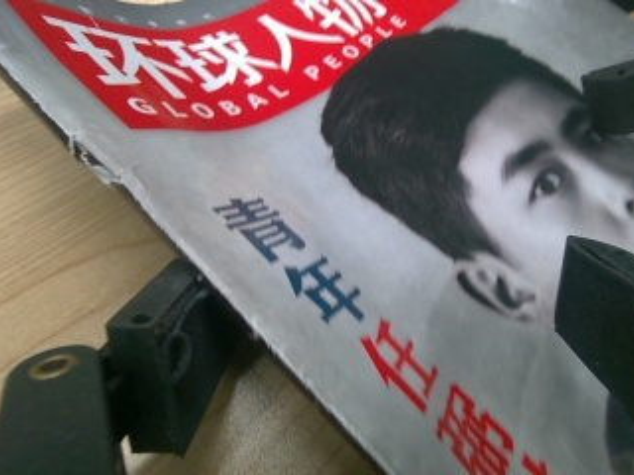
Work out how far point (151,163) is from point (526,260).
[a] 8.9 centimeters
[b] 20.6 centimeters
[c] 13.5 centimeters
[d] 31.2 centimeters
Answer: [a] 8.9 centimeters
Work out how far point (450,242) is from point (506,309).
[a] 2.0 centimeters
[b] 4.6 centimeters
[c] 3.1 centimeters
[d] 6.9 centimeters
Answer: [a] 2.0 centimeters
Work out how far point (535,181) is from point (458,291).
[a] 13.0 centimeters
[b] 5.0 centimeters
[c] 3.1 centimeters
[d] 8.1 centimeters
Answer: [b] 5.0 centimeters
